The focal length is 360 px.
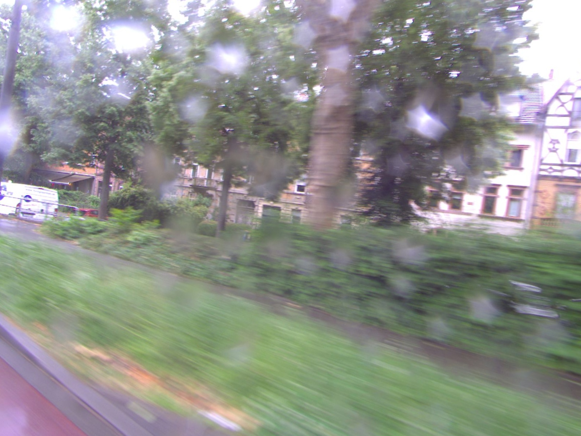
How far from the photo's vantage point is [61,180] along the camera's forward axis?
53.0 metres

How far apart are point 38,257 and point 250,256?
130 inches

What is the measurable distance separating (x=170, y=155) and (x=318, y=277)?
16.7m

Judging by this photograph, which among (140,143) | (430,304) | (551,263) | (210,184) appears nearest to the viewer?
(551,263)

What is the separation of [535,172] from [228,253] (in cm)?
2598

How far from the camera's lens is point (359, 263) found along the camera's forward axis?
19.0 ft

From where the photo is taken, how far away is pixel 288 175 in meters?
22.7

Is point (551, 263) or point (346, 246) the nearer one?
point (551, 263)

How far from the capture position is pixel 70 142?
79.8 feet

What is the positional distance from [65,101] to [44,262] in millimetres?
21048

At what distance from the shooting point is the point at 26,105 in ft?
99.3

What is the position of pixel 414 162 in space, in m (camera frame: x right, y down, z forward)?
(5.71, -2.46, 16.25)

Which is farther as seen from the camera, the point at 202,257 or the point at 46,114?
the point at 46,114

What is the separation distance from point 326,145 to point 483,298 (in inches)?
140

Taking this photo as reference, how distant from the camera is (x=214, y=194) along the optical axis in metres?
38.8

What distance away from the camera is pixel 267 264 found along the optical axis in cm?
682

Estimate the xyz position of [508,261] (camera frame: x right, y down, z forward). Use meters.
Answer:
(2.98, 0.57, 4.71)

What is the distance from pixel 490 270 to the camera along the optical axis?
5038 millimetres

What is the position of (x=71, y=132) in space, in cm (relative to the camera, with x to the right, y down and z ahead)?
(-1360, -509, 2344)

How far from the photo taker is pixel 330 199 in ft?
21.7

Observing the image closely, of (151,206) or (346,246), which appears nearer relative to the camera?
(346,246)

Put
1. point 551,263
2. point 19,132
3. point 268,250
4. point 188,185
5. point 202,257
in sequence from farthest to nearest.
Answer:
point 188,185 > point 19,132 > point 202,257 > point 268,250 > point 551,263

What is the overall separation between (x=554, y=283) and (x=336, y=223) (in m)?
3.53
